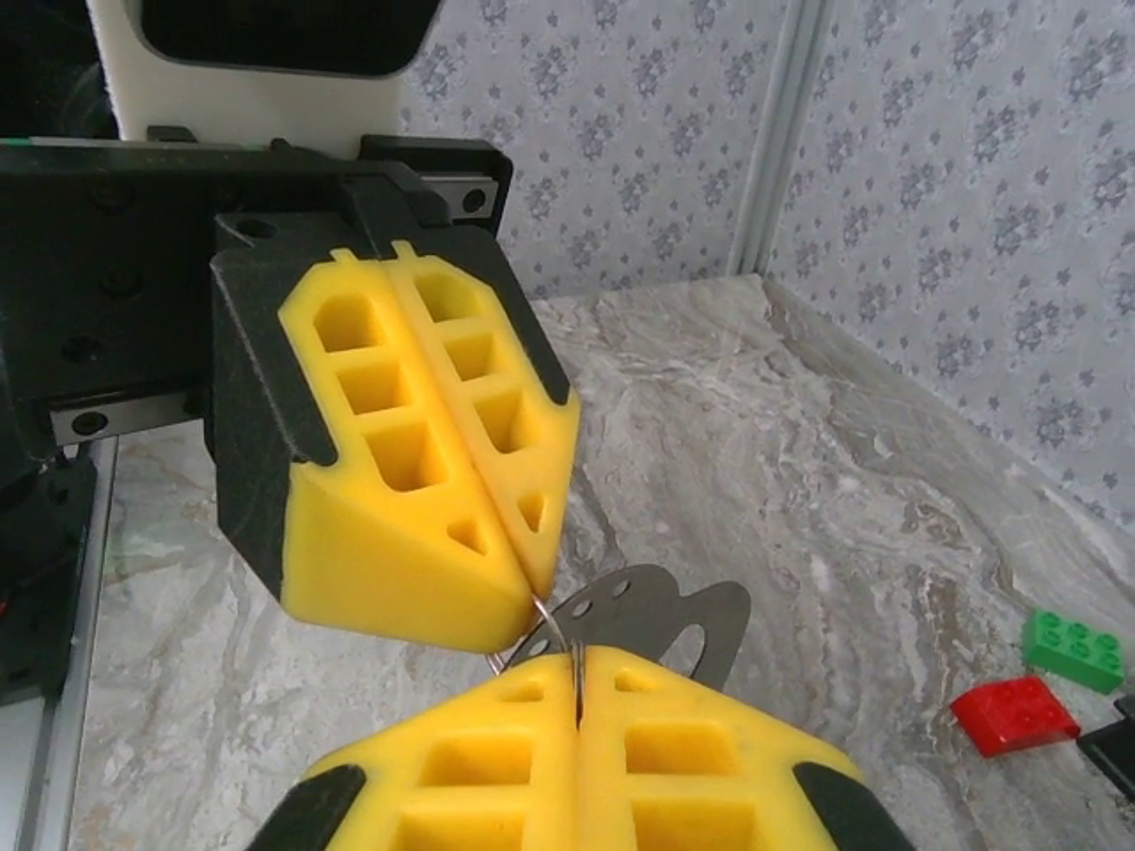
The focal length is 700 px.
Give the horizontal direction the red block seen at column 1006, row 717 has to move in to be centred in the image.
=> Left.
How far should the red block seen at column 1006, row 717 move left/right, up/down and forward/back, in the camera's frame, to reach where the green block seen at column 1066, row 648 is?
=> Right 0.064 m, up 0.025 m, forward 0.042 m.
